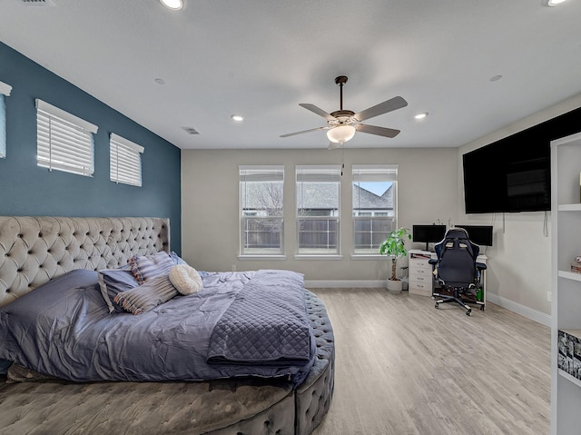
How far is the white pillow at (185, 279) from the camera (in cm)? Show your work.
Opposite edges: (169, 279), (202, 279)
Physical size ≈ 32.2 cm
Size in the image = 202 - 169 = 33 px
Focal length ≈ 250 px
Depth = focal length × physical size / size in the image = 250 × 32.2 / 33 = 243.9 cm
